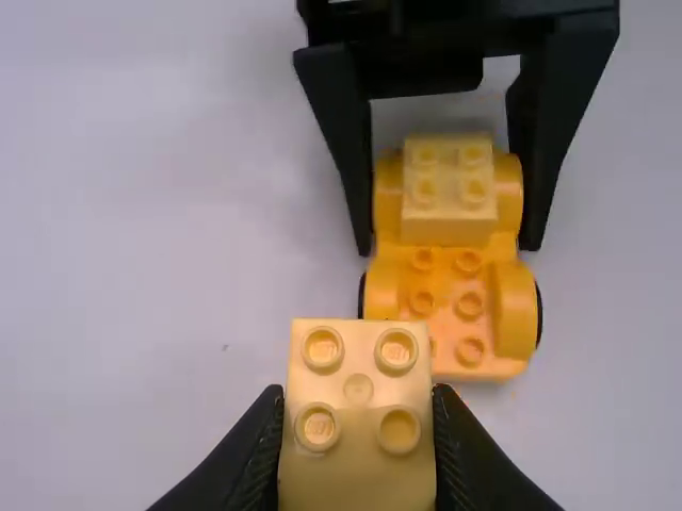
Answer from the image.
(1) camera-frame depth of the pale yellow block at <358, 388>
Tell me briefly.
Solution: Looks like 3.5 inches.
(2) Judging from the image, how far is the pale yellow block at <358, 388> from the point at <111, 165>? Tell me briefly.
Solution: Close to 8.3 inches.
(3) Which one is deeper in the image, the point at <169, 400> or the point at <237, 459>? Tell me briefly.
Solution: The point at <169, 400> sits farther back.
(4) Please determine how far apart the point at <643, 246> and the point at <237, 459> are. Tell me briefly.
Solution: I get 7.1 inches.
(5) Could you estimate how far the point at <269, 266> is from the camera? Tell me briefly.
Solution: 7.4 inches or so.
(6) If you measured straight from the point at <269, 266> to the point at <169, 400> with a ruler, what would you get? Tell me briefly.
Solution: approx 2.7 inches
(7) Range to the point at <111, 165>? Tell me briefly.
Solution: The depth is 9.0 inches.
